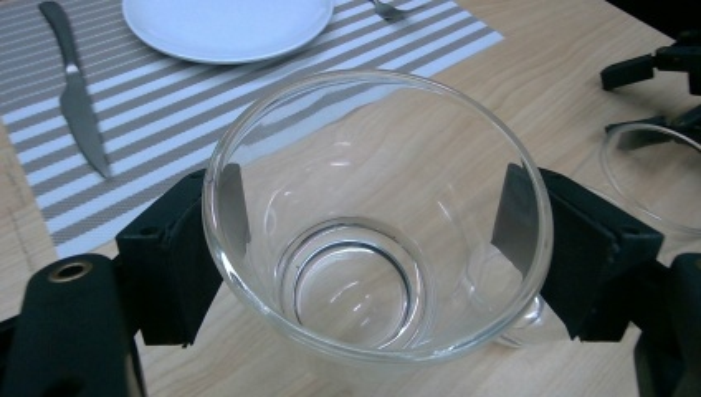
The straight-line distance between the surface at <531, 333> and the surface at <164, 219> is 23 cm.
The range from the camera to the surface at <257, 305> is 7 cm.
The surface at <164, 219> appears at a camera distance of 7 cm.
